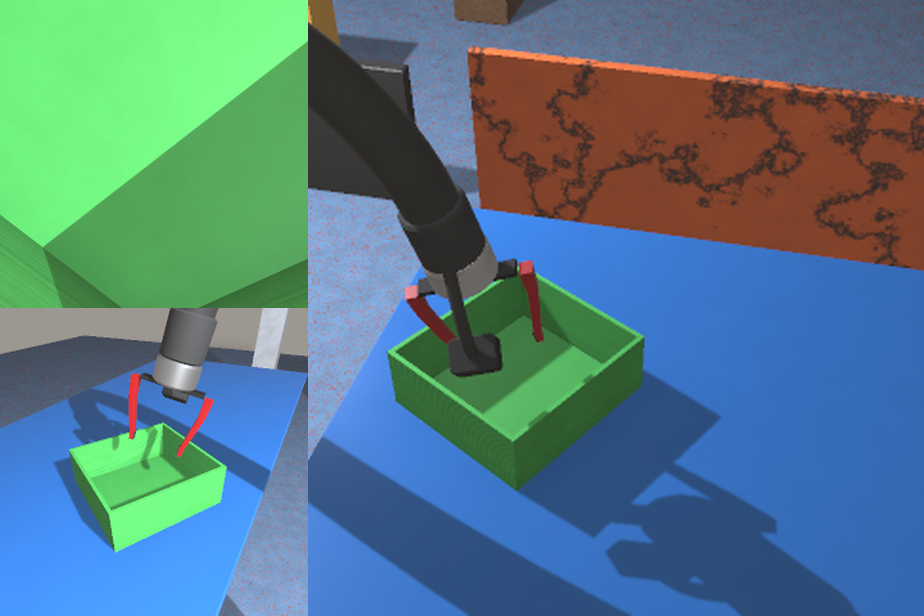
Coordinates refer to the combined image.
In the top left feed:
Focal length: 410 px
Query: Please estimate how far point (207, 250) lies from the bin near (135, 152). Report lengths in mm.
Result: around 70 mm
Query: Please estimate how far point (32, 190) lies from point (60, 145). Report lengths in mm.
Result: around 38 mm
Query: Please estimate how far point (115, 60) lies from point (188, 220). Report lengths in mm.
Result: around 91 mm
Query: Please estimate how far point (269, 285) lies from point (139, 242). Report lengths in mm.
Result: around 72 mm
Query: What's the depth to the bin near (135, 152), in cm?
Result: around 19.7 cm
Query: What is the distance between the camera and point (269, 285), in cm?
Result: around 21.9 cm
